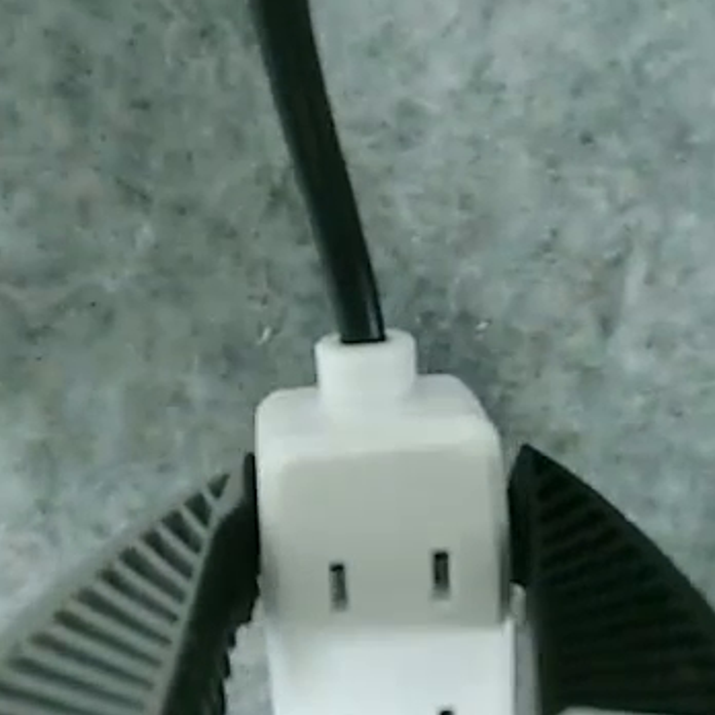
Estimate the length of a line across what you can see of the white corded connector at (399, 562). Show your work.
Actual size ≈ 2.9 cm
Endpoints: (263, 569), (507, 557)
Apparent size = √((507 − 263)² + (569 − 557)²) = 244 px
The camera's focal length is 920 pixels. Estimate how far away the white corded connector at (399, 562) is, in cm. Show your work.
Depth = focal length × actual size / apparent size = 920 × 2.9 / 244 = 10.9 cm
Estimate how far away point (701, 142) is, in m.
0.12
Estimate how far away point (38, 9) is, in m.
0.13
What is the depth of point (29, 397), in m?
0.15
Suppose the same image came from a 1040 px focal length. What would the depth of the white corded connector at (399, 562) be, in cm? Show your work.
Depth = focal length × actual size / apparent size = 1040 × 2.9 / 244 = 12.4 cm
